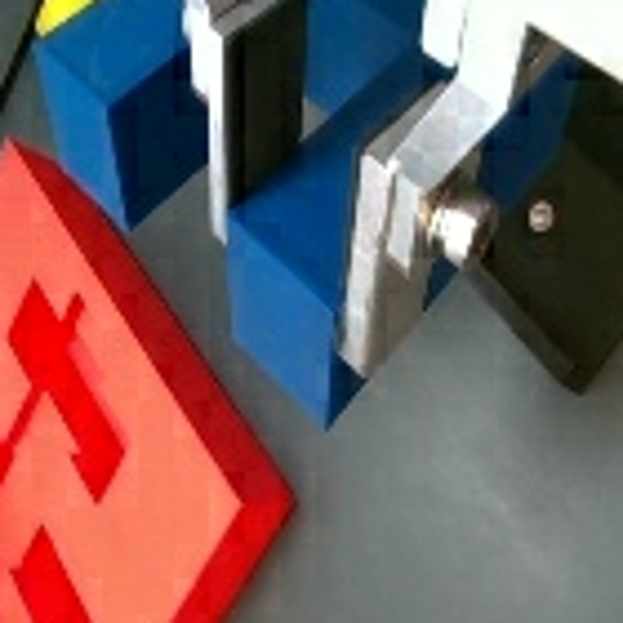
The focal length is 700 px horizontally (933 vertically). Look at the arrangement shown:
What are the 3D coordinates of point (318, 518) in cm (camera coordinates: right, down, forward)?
(0.3, 7.8, 34.6)

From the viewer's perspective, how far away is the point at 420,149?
11.4cm

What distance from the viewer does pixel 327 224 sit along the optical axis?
154mm

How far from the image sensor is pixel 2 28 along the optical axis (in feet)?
1.579

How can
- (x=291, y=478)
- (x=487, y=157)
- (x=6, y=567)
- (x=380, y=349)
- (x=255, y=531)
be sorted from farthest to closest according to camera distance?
(x=6, y=567), (x=291, y=478), (x=255, y=531), (x=487, y=157), (x=380, y=349)

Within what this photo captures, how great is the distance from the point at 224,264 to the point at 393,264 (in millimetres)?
277

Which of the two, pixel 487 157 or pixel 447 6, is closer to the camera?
pixel 447 6

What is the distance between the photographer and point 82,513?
1.151 ft

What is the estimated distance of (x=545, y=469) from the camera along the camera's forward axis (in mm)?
299

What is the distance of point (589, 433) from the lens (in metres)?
0.293

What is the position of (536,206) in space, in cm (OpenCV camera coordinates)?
(9.3, -3.2, 30.2)

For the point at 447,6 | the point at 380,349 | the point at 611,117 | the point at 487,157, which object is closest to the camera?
the point at 447,6

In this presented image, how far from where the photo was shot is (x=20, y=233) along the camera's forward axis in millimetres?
395

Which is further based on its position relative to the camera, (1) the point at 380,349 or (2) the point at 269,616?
(2) the point at 269,616

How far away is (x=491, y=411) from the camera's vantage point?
313 mm

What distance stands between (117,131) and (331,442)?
197 millimetres

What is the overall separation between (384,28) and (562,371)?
0.118 m

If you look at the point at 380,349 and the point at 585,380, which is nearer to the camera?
the point at 380,349

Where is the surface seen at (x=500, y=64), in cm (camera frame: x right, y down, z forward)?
(2.8, -2.7, 10.8)

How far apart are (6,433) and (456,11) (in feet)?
1.143

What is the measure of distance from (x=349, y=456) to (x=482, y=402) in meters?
0.068

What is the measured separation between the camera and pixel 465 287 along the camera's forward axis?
1.068 feet

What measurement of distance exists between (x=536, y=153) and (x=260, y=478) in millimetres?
188
